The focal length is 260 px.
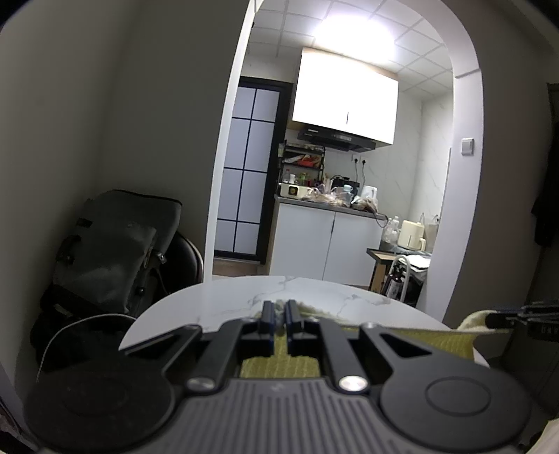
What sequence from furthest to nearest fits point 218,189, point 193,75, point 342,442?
1. point 218,189
2. point 193,75
3. point 342,442

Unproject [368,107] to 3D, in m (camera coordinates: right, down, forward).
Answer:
(0.813, -1.112, 2.110)

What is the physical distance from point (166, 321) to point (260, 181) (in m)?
2.34

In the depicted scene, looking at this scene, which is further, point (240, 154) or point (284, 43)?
point (240, 154)

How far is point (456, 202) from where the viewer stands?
1101 mm

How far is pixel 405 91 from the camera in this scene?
2410mm

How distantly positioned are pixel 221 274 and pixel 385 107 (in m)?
2.20

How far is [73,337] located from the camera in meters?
0.43

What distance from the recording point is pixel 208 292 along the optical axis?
1.475 ft

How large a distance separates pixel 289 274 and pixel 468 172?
64.54 inches

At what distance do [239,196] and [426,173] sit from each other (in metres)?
2.03

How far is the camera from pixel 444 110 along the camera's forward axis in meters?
2.14

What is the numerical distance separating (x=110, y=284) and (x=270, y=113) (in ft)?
7.66

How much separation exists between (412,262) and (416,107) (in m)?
2.17

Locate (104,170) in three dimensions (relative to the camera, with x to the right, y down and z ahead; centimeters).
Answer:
(-64.7, -22.5, 79.0)

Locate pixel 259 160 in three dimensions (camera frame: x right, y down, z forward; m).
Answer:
(-0.197, -0.669, 2.552)

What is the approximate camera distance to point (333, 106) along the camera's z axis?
6.865ft

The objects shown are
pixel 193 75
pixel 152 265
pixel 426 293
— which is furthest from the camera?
pixel 426 293

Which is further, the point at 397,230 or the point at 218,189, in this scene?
the point at 397,230

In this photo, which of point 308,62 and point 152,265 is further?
point 308,62

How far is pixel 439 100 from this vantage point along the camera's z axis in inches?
86.95

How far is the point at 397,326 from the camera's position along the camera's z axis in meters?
0.42

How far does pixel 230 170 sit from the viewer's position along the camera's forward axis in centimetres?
254.5
